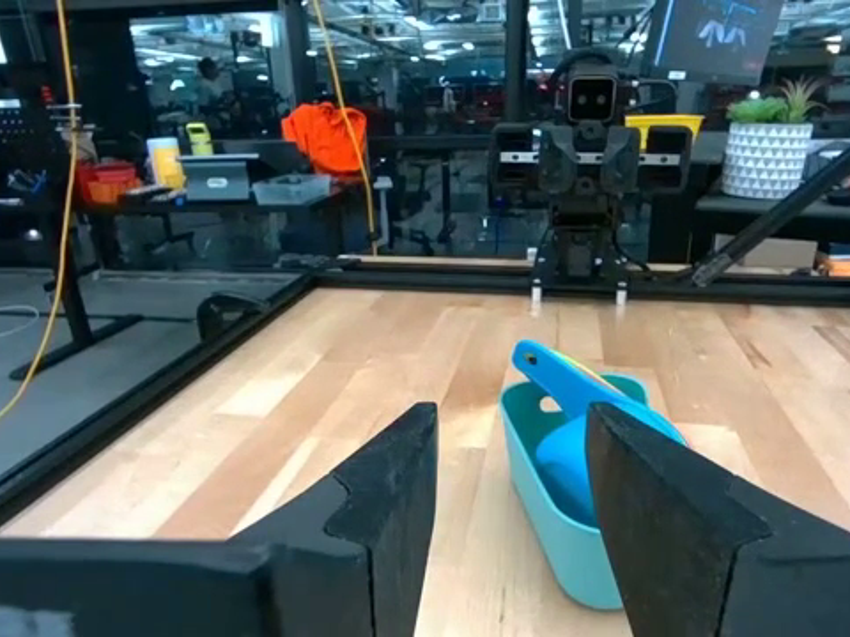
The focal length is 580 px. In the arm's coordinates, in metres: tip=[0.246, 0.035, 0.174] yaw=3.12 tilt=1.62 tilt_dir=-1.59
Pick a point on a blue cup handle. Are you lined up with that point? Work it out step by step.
Blue cup handle: at (567, 374)
Going straight down, the gripper lands: below the picture
Error right in the picture: about 0.056 m
Error up in the picture: about 0.225 m
Picture right, in the arm's axes = (cos(yaw), sin(yaw)) = (cos(3.12), sin(3.12)) = (-1.000, 0.022)
Picture up, in the arm's axes = (-sin(yaw), cos(yaw)) = (-0.022, -1.000)
Move = error right * picture right + error up * picture up = 0.056 * (-1.000, 0.022) + 0.225 * (-0.022, -1.000) = (-0.061, -0.224) m
Goal = tip + move = (0.246, 0.035) + (-0.061, -0.224) = (0.185, -0.189) m
Distance to move = sqrt((-0.061)^2 + (-0.224)^2) = 0.232 m
Lined up (within 0.02 m)? 0.232 >= 0.02, so no
